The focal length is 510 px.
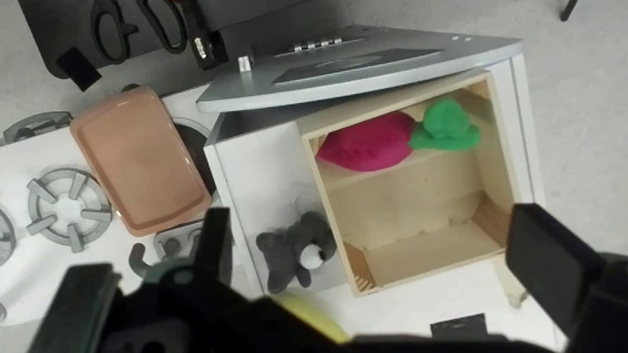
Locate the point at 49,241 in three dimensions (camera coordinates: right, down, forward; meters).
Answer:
(-0.441, 0.109, 0.824)

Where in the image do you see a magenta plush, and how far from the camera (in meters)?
(371, 140), 0.363 meters

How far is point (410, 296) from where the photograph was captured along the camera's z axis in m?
0.456

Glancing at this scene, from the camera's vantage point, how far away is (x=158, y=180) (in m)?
0.805

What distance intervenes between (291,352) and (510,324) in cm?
43.4

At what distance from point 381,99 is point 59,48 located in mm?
344

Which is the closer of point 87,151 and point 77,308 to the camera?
point 77,308

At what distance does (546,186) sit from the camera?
4.406ft

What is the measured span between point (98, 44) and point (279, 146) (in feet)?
0.765

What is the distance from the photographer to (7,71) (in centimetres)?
119.8

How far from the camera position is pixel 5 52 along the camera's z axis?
1185 mm

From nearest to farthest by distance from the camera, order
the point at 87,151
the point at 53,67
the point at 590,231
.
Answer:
the point at 53,67 < the point at 87,151 < the point at 590,231

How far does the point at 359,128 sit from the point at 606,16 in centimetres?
112.8

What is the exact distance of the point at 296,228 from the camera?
421 mm

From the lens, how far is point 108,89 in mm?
1185

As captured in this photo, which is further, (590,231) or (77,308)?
(590,231)

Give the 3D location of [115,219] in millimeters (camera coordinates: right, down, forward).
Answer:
(-327, 72, 821)

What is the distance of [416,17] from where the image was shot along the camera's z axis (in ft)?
3.896
